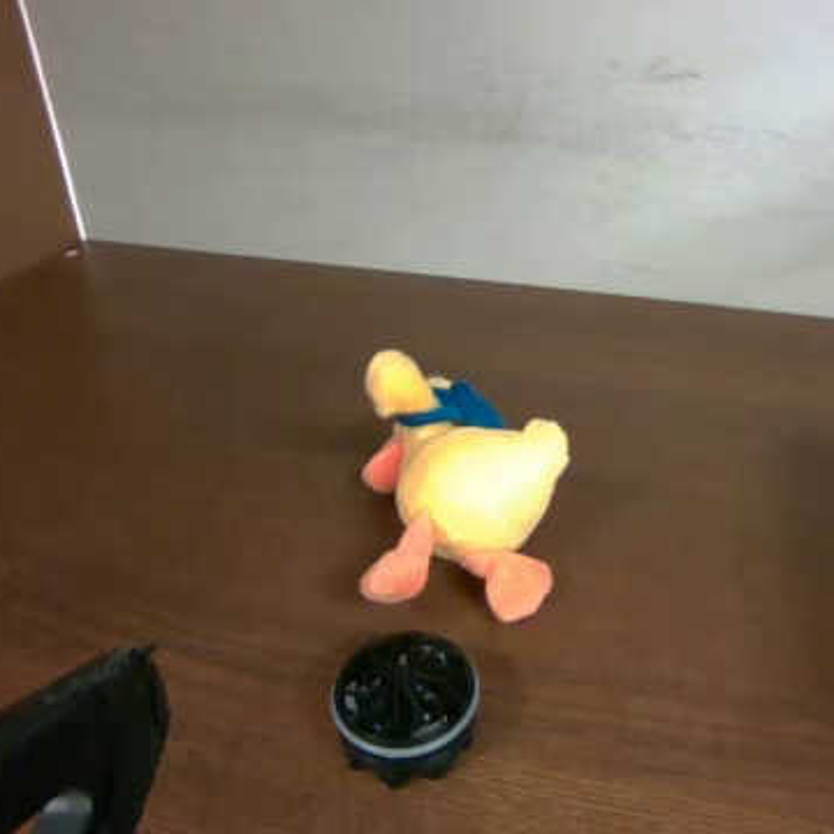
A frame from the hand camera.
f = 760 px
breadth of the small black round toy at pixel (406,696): 48 millimeters
